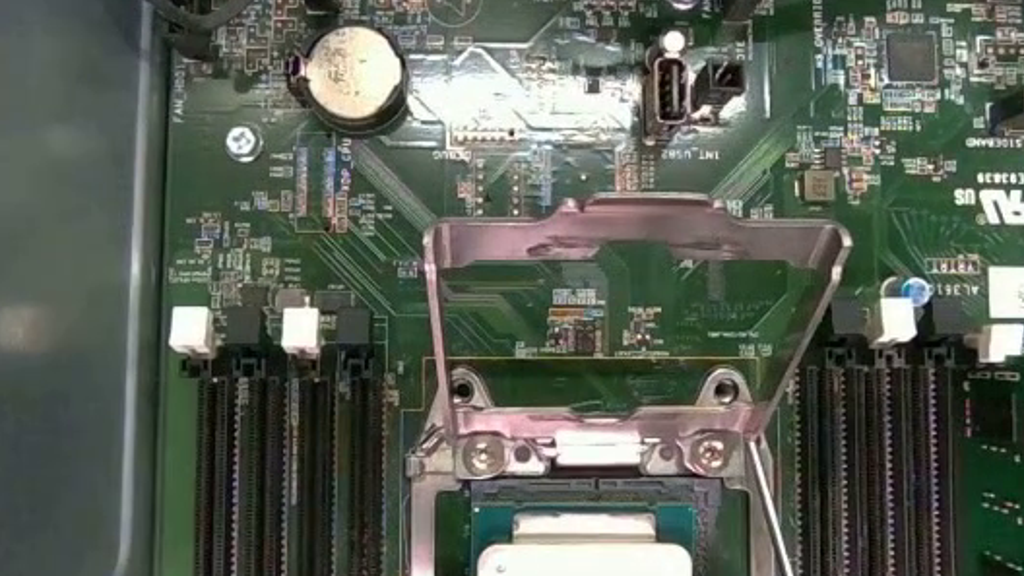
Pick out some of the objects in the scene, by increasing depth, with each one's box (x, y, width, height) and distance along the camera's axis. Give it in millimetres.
- metal screw: [694, 440, 33, 31]; 160 mm
- metal screw: [225, 126, 39, 37]; 163 mm

